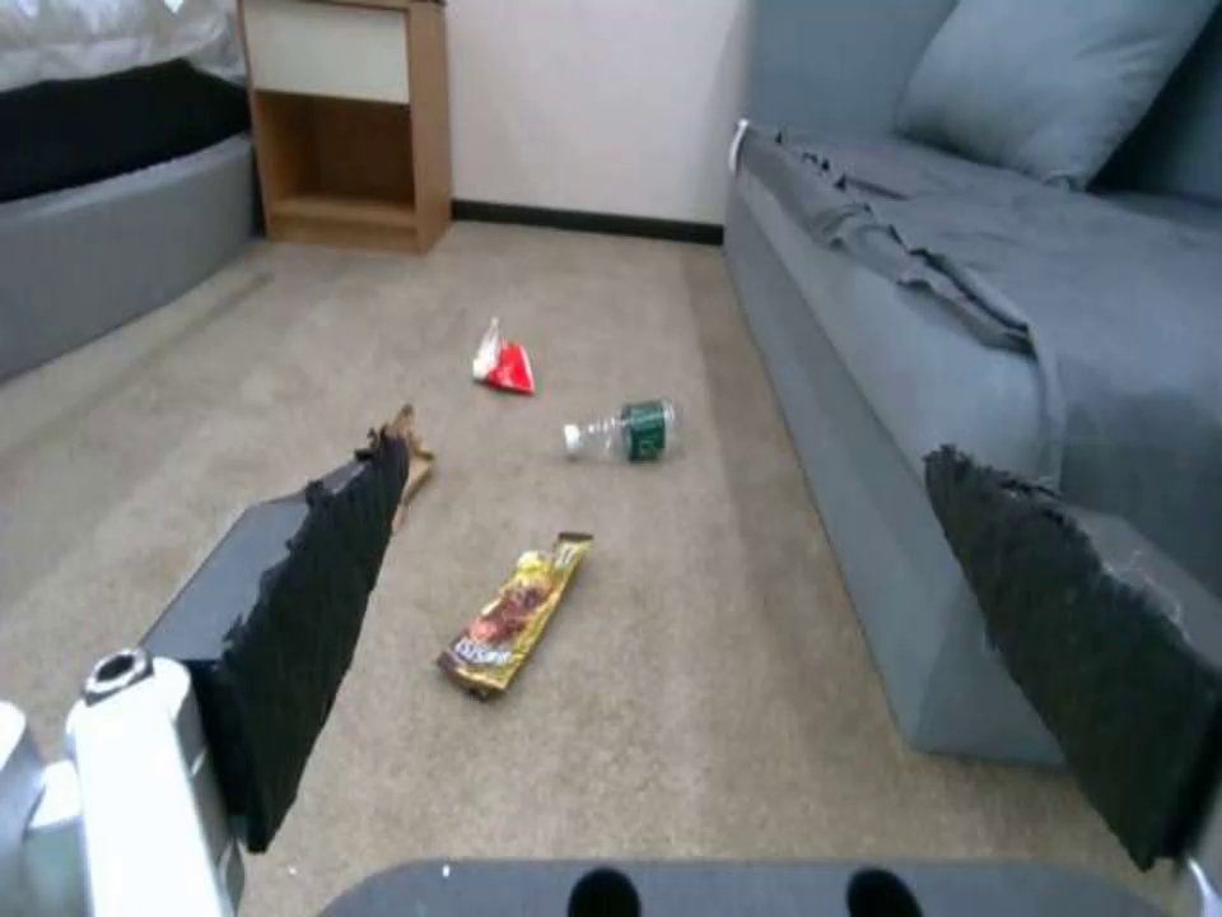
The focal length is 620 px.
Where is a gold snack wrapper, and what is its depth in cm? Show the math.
Location: (490, 651)
Opposite edges: (462, 684), (585, 534)
Apparent span = sqrt((585 - 462)**2 + (684 - 534)**2) = 194 px
Real span ~ 20.4 cm
Distance = focal length * real span / apparent span = 620 * 20.4 / 194 = 65.2 cm
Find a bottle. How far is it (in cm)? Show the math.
Location: (638, 434)
Opposite edges: (566, 442), (676, 427)
Apparent span = sqrt((676 - 566)**2 + (442 - 427)**2) = 111 px
Real span ~ 16.3 cm
Distance = focal length * real span / apparent span = 620 * 16.3 / 111 = 91.0 cm
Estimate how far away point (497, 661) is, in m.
0.61
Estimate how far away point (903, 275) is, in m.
0.60
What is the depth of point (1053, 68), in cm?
103.9
